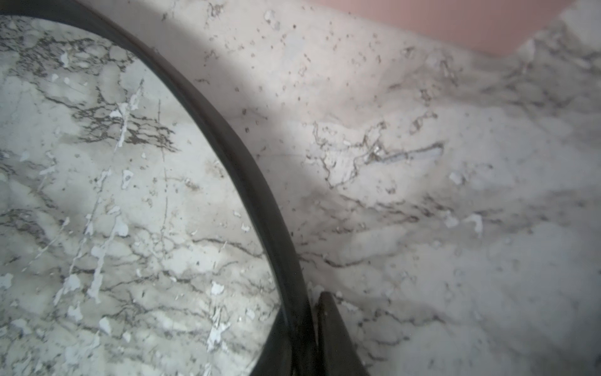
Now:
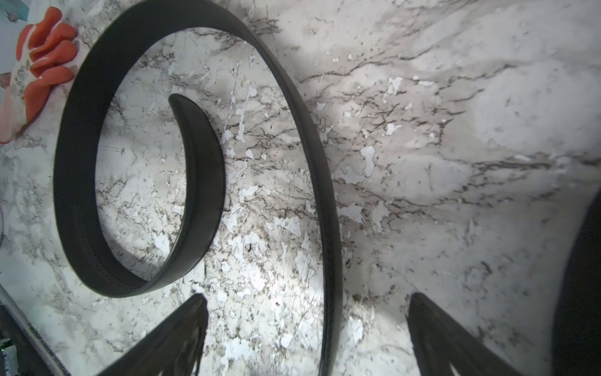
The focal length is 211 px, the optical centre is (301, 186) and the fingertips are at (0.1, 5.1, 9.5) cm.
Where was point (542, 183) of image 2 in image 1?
out of view
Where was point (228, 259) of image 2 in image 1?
out of view
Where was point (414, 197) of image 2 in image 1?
out of view
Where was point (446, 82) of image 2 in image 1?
[372, 313]
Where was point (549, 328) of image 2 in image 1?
out of view
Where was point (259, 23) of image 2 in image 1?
[145, 124]
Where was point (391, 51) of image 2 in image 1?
[315, 246]
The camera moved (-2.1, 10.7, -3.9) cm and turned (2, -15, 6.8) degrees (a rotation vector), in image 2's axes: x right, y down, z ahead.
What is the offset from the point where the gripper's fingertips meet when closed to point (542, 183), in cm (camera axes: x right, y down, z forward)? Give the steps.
Same point in image 1: out of view, so can't triangulate
Depth by eye ≈ 10.2 cm
Right of the camera = (x − centre x) × depth / focal length = (542 − 301) × 10.2 / 211 = 11.7 cm
Down from the camera = (y − centre y) × depth / focal length = (183 − 186) × 10.2 / 211 = -0.1 cm
From the fingertips = (right, down, depth) − fingertips = (11.7, -0.1, 10.2) − (0.1, 5.1, 9.5) = (11.6, -5.2, 0.7) cm
Would the fingertips close on that exact spot? no
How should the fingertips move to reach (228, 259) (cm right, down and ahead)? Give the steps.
Same point in image 1: out of view, so can't triangulate
Depth by eye ≈ 17.0 cm
Right of the camera ≈ -6.0 cm
Down from the camera ≈ 5.5 cm
From the fingertips = (right, down, depth) − fingertips = (-6.0, 5.5, 17.0) − (0.1, 5.1, 9.5) = (-6.1, 0.4, 7.5) cm
Would the fingertips close on that exact spot? no
